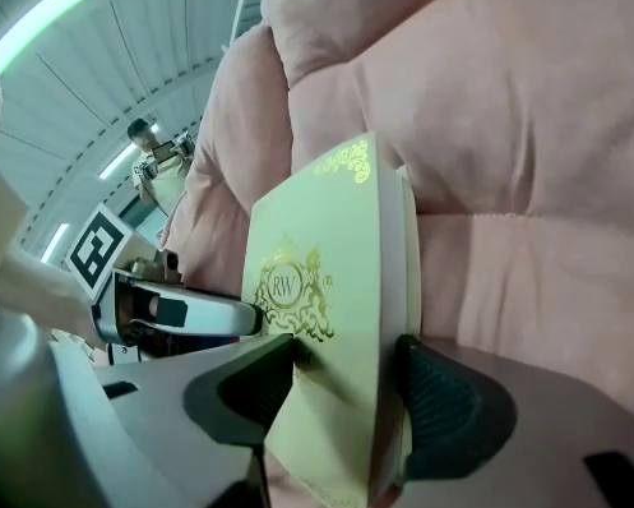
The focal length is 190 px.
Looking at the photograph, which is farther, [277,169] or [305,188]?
[277,169]

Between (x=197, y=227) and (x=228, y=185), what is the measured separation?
0.232 feet

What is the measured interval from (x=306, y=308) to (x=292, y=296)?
1.3 centimetres

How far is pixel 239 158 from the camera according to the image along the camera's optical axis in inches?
8.93

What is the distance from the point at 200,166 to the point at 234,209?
8.9 centimetres

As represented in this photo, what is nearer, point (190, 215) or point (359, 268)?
point (359, 268)

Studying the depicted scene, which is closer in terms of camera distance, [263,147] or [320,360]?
[320,360]

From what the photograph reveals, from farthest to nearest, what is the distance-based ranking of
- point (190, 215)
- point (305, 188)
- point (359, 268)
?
point (190, 215)
point (305, 188)
point (359, 268)

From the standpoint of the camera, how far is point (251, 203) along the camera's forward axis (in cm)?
24.3

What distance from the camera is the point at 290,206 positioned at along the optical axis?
0.415ft

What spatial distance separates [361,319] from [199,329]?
117 millimetres

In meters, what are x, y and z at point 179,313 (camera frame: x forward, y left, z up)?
(0.129, 0.103, -0.044)

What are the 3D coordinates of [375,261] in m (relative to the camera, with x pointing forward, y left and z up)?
(0.085, -0.027, -0.003)

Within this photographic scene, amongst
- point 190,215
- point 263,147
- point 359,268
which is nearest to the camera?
point 359,268

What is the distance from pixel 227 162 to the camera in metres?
0.24

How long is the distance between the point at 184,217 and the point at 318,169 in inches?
9.22

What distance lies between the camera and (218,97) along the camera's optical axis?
0.22 m

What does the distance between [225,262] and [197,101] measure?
14.899 feet

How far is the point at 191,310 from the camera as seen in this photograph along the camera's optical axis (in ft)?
0.42

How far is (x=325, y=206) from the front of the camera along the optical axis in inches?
4.23

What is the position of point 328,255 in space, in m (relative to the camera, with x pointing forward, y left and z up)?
(0.102, -0.006, -0.001)

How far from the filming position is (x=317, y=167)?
0.382 feet

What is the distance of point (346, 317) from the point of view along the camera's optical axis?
9.1cm
